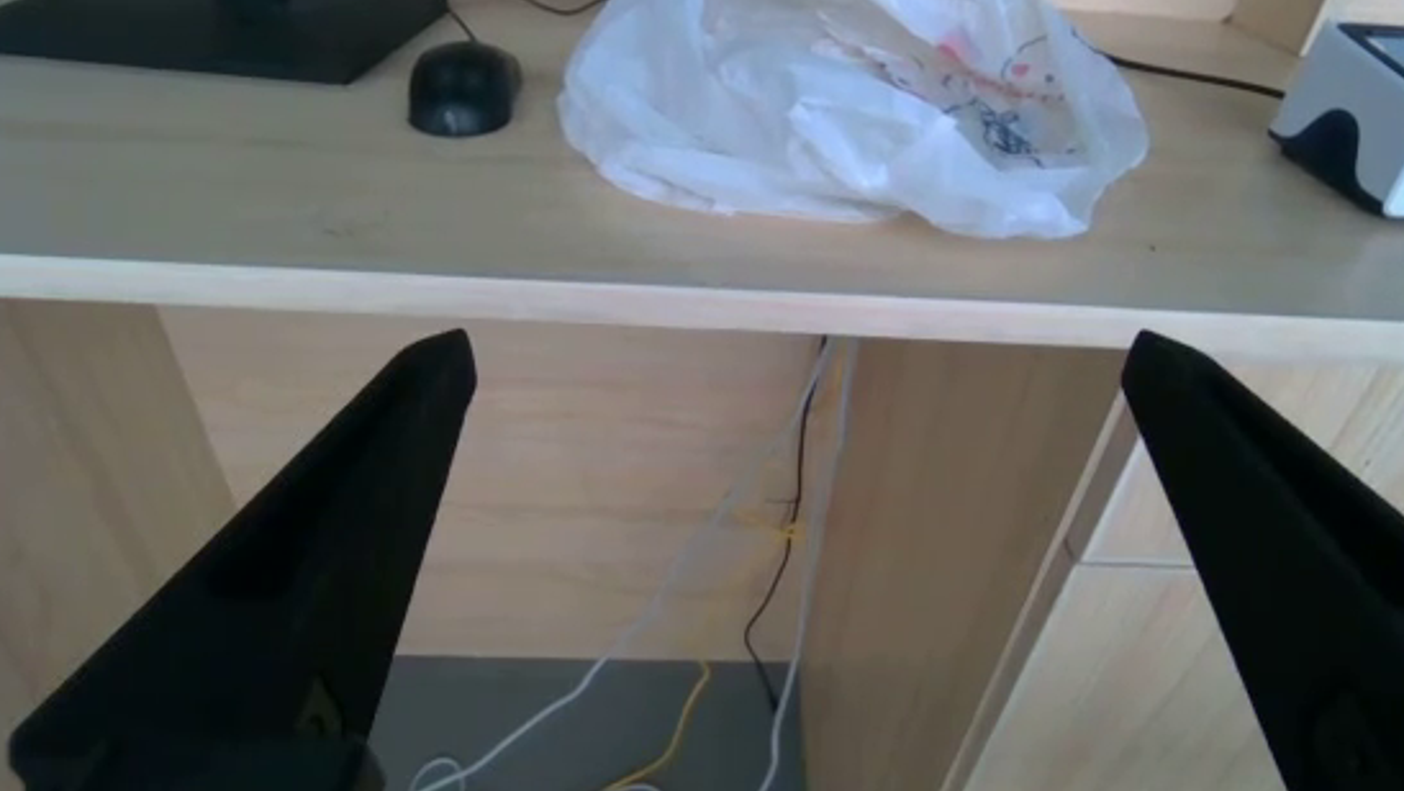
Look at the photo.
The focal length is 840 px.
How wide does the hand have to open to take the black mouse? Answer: about 5.3 centimeters
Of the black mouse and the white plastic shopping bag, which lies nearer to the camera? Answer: the white plastic shopping bag
